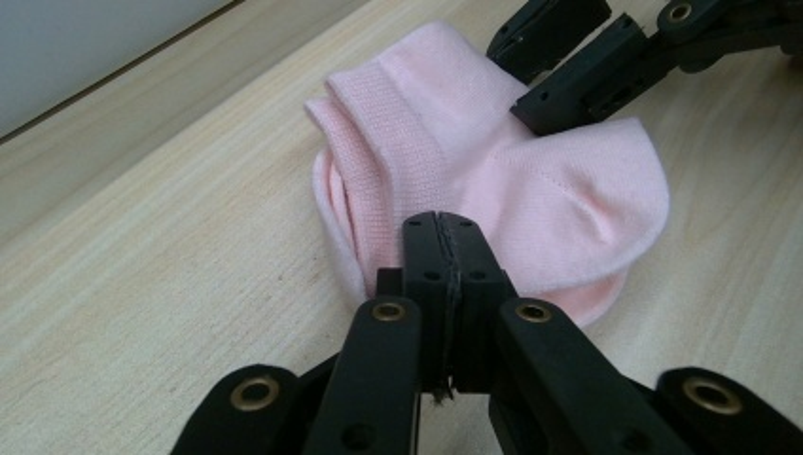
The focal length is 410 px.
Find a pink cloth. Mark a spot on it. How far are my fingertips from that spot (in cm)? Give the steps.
Where the fingertips would meet: pixel (436, 255), depth: about 11.4 cm
Pink cloth: pixel (561, 194), depth: about 9.4 cm
Ahead = object depth - fingertip depth = 9.4 - 11.4 = -2.0 cm
Right of the fingertips: about 2.7 cm
Down from the fingertips: about -1.5 cm
Distance = sqrt(ahead^2 + right^2 + down^2) = sqrt((-2.0)^2 + 2.7^2 + (-1.5)^2) = 3.7 cm
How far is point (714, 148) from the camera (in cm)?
14.8
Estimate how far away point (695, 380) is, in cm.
4.7
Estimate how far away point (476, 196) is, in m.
0.10
